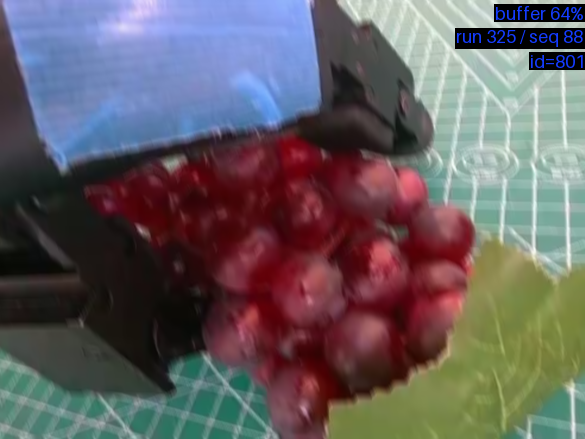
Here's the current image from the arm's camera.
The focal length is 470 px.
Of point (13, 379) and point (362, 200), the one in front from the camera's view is point (362, 200).
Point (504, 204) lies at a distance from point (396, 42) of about 11.7 centimetres.
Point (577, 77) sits 17.5 centimetres from the camera.
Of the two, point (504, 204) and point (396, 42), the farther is point (396, 42).
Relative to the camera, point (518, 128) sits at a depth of 17.0 centimetres.
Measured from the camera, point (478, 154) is 16.8 centimetres away.
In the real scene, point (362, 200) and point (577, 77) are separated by 12.2 centimetres, point to point.
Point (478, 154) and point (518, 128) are 1.9 centimetres apart.
